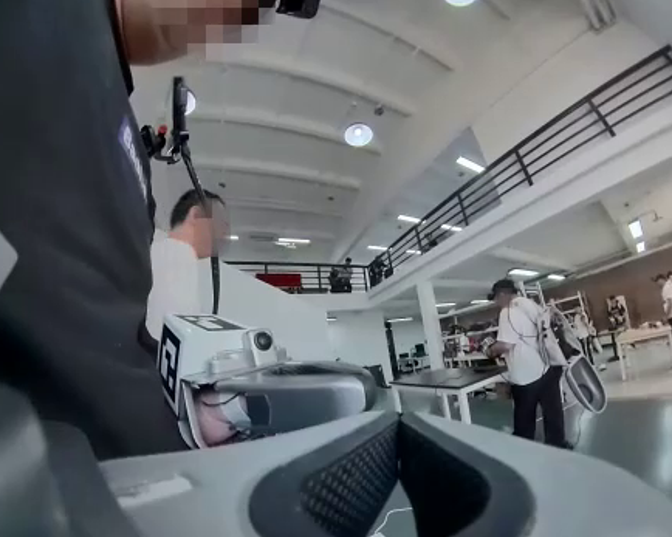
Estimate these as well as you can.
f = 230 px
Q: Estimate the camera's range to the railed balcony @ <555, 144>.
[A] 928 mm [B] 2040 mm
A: B
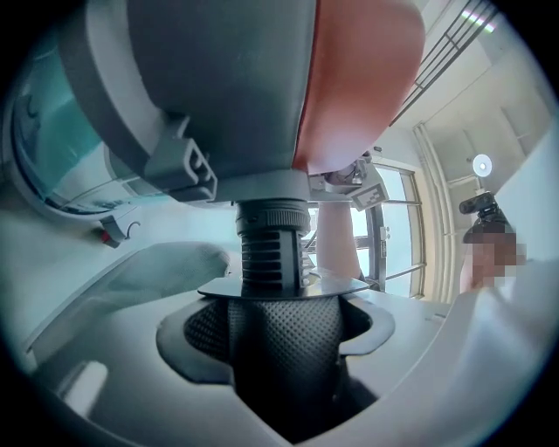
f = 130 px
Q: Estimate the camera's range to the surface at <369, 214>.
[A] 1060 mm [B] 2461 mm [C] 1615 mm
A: B
